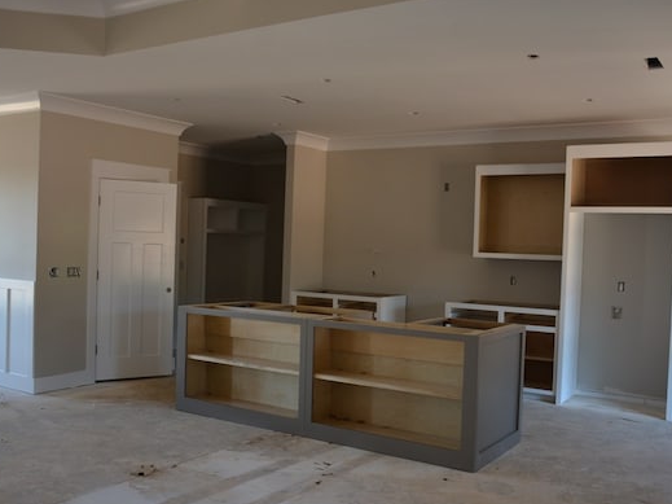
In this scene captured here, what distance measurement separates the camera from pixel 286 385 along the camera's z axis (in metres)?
5.31

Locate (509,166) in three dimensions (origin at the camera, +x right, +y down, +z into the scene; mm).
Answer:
(1658, -816, 6666)

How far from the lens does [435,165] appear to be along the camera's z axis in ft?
24.2

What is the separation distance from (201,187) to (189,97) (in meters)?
3.34

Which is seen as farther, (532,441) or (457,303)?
(457,303)

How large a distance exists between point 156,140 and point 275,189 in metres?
2.84

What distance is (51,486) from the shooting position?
3.89 metres

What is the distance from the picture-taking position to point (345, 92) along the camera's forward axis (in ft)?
18.0

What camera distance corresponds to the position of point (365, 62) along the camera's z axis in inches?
177

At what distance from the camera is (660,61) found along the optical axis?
14.1 feet

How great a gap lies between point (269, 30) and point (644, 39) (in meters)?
2.07

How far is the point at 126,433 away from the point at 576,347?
13.5ft

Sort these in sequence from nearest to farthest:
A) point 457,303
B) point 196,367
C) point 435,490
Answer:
point 435,490 → point 196,367 → point 457,303

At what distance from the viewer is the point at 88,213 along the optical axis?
6.43m

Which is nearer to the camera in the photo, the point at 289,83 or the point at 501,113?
the point at 289,83

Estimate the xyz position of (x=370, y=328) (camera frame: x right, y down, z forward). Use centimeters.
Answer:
(23, 51, 465)

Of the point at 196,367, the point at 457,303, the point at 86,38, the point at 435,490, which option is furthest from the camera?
the point at 457,303

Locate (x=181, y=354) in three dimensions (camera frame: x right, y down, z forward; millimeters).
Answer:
(-1229, 817, 5640)

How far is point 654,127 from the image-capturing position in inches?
246

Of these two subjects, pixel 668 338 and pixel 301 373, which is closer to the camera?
pixel 301 373

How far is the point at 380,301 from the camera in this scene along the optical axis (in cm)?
711

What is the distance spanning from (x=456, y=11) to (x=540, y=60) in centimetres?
109

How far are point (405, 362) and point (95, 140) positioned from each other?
143 inches
